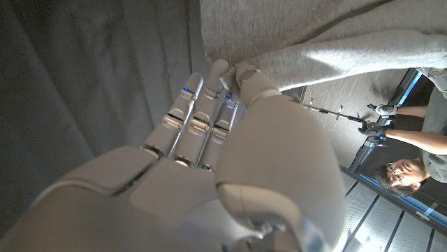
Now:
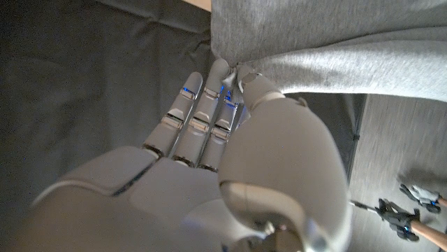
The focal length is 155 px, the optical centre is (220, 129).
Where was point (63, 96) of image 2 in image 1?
[105, 27]
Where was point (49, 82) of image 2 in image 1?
[96, 17]
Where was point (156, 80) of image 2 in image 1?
[153, 10]
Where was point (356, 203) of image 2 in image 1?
[320, 110]
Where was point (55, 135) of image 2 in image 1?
[107, 52]
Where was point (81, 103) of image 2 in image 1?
[115, 30]
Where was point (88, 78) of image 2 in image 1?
[115, 13]
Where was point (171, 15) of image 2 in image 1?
out of view
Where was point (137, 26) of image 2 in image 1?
out of view
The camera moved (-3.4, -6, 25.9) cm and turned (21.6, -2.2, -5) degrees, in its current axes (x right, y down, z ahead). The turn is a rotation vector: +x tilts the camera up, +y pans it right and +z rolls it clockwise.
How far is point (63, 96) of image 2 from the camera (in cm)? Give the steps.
Same point in image 1: (105, 27)
Lens distortion: small, but non-square pixels can throw off triangulation
Estimated depth ≈ 24.1 cm
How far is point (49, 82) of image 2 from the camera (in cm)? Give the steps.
Same point in image 1: (96, 17)
Lens distortion: small, but non-square pixels can throw off triangulation
Estimated depth ≈ 23.1 cm
